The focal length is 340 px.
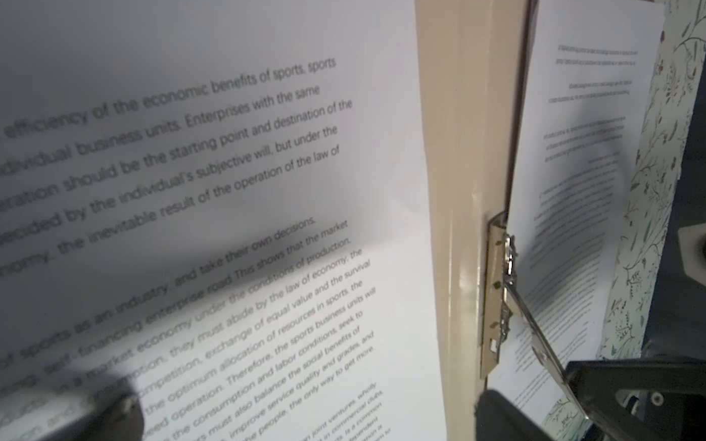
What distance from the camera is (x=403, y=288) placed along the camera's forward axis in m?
0.15

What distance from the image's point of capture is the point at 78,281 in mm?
74

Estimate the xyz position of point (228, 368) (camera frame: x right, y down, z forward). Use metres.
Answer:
(-0.040, 0.045, 0.106)

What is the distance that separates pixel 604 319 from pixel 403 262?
1.165 ft

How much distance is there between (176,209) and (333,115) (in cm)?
5.7

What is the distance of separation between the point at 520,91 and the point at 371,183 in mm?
111

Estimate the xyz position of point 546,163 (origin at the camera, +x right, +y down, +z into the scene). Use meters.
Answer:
(0.117, -0.033, 0.227)

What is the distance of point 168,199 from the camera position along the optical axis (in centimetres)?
8.4

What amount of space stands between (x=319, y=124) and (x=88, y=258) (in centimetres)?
7.4

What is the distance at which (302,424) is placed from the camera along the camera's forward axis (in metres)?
0.13

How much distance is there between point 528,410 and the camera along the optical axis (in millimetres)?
299

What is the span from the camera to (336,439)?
0.15m

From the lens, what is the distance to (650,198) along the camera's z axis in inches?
16.70

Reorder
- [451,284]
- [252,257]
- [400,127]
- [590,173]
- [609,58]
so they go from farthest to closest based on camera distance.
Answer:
1. [590,173]
2. [609,58]
3. [451,284]
4. [400,127]
5. [252,257]

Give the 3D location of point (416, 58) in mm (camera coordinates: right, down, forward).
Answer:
(24, -58, 135)

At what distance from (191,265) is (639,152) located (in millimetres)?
419

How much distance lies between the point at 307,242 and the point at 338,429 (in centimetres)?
8.2

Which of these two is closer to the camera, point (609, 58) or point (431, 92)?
point (431, 92)

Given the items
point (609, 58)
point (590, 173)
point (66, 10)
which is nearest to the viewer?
point (66, 10)

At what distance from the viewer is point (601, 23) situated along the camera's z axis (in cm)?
24.2

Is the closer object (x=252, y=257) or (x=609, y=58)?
(x=252, y=257)

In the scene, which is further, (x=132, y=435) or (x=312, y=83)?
(x=312, y=83)

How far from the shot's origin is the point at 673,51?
0.36 metres
